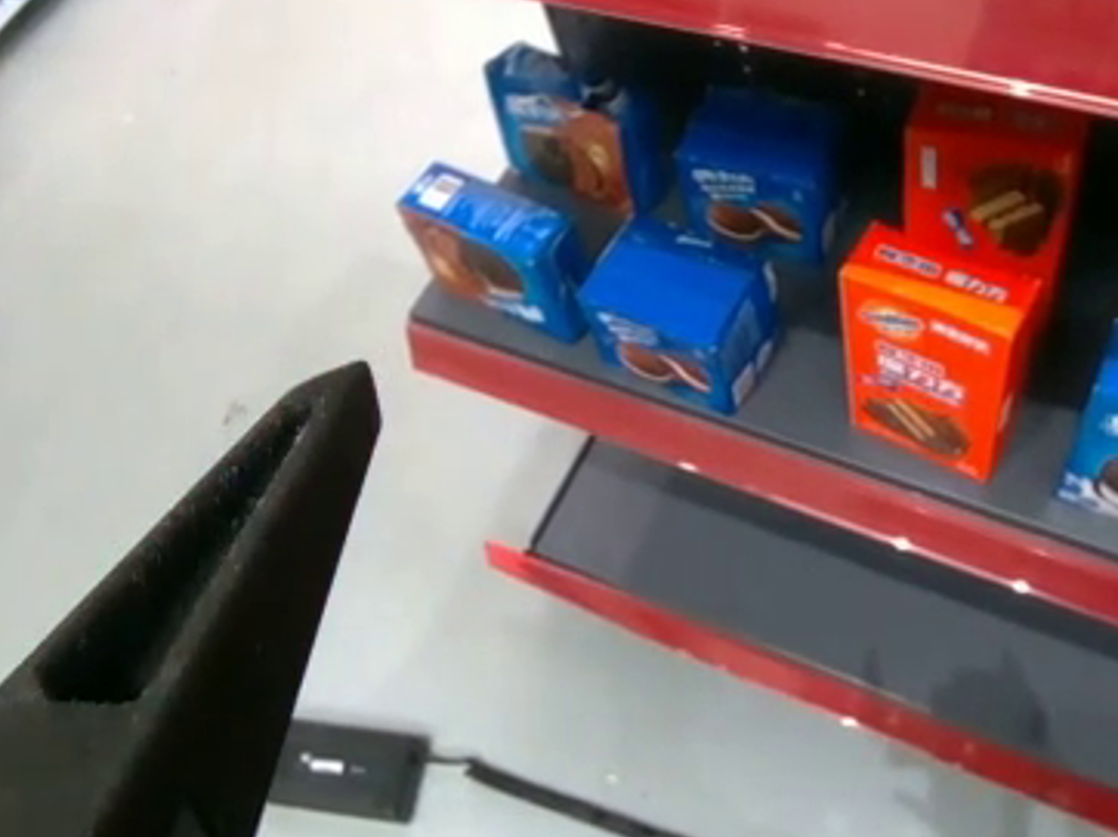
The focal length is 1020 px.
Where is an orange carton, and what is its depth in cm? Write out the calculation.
Pixel: (940, 313)
Endpoints: (844, 324), (1019, 382)
Apparent size = √((1019 − 844)² + (382 − 324)²) = 184 px
Actual size ≈ 10.5 cm
Distance = focal length × actual size / apparent size = 1020 × 10.5 / 184 = 58.2 cm
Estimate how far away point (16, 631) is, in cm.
140.7
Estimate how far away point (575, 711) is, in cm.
116.7
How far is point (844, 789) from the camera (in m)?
1.080
